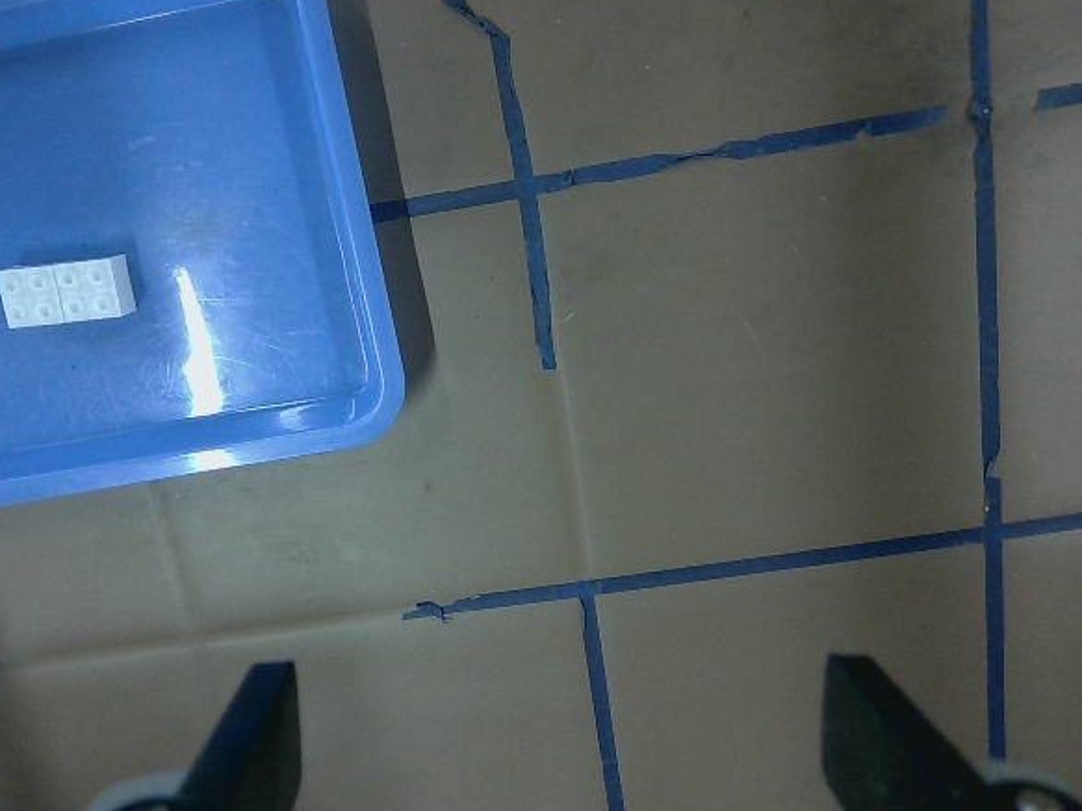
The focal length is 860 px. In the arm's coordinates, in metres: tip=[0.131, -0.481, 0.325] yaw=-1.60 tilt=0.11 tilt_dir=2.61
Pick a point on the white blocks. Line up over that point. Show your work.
White blocks: pixel (65, 292)
Spot straight below the gripper: (544, 361)
Offset right in the picture ≈ -0.257 m
Offset up in the picture ≈ 0.044 m
Picture right, in the arm's axes = (cos(yaw), sin(yaw)) = (cos(-1.60), sin(-1.60)) = (-0.029, -1.000)
Picture up, in the arm's axes = (-sin(yaw), cos(yaw)) = (1.000, -0.029)
Move = offset right * picture right + offset up * picture up = -0.257 * (-0.029, -1.000) + 0.044 * (1.000, -0.029) = (0.051, 0.256) m
Goal = tip + move = (0.131, -0.481) + (0.051, 0.256) = (0.182, -0.225) m
Length of the move = sqrt(0.051^2 + 0.256^2) = 0.261 m
Lined up before the move (within 0.02 m)? 0.261 >= 0.02, so no
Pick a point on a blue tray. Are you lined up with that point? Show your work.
Blue tray: pixel (266, 106)
Spot straight below the gripper: (544, 361)
Offset right in the picture ≈ -0.146 m
Offset up in the picture ≈ 0.139 m
Picture right, in the arm's axes = (cos(yaw), sin(yaw)) = (cos(-1.60), sin(-1.60)) = (-0.029, -1.000)
Picture up, in the arm's axes = (-sin(yaw), cos(yaw)) = (1.000, -0.029)
Move = offset right * picture right + offset up * picture up = -0.146 * (-0.029, -1.000) + 0.139 * (1.000, -0.029) = (0.143, 0.142) m
Goal = tip + move = (0.131, -0.481) + (0.143, 0.142) = (0.274, -0.339) m
Length of the move = sqrt(0.143^2 + 0.142^2) = 0.202 m
Lined up (within 0.02 m)? 0.202 >= 0.02, so no
